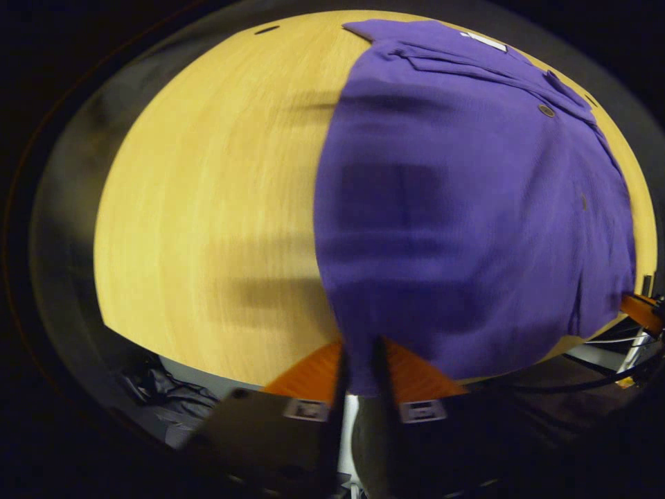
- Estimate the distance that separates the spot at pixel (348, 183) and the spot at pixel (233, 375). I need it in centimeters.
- 20.4 cm
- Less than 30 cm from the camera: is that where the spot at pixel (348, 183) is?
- Yes
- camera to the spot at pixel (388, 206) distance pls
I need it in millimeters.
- 138 mm
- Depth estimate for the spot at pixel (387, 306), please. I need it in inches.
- 5.3 in
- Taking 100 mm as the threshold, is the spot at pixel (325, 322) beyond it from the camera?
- Yes
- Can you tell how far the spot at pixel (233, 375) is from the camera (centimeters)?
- 15.3 cm
